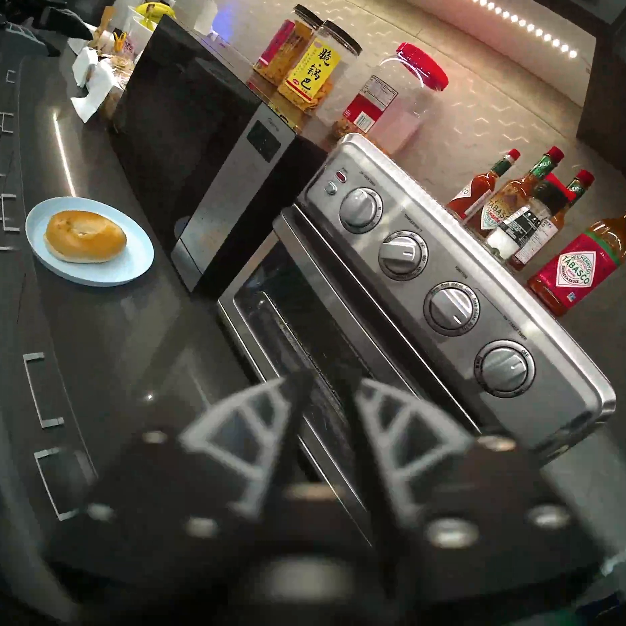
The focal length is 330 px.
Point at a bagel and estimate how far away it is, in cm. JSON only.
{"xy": [80, 236], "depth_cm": 40.0}
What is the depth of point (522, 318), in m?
0.272
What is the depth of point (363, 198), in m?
0.337
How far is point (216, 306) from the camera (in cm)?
48.2
